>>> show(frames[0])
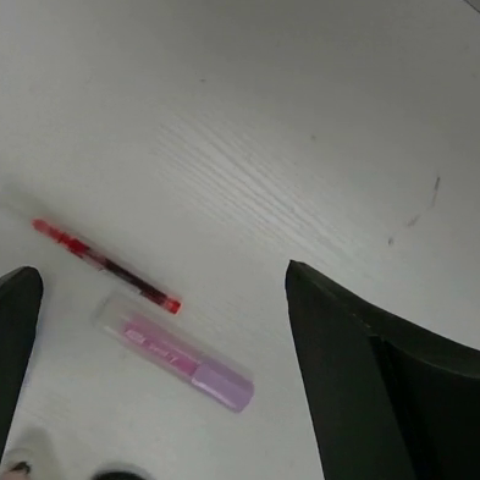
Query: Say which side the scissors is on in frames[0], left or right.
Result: left
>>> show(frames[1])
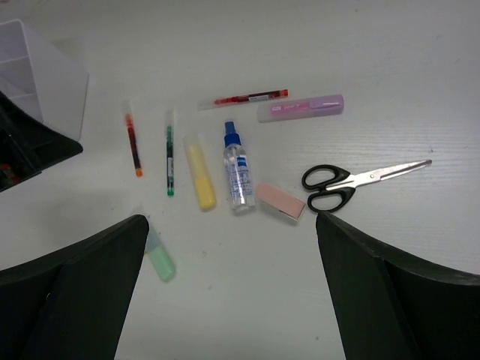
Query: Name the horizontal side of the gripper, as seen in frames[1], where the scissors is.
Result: right
